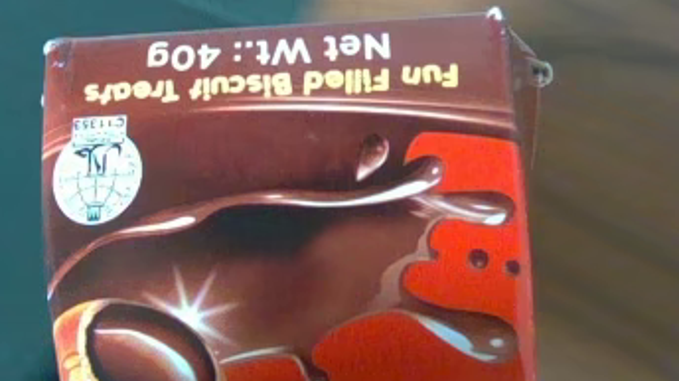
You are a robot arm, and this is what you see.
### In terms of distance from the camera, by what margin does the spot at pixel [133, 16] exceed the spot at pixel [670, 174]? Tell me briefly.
43 mm.

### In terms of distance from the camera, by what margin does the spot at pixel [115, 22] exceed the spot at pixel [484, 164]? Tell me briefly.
174 mm.

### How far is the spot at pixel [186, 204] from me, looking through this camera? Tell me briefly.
Close to 73 mm.

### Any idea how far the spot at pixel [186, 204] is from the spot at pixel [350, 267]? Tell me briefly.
The distance is about 20 mm.

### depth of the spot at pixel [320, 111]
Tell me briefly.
About 73 mm.

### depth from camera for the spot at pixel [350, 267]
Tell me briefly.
Looks like 72 mm.

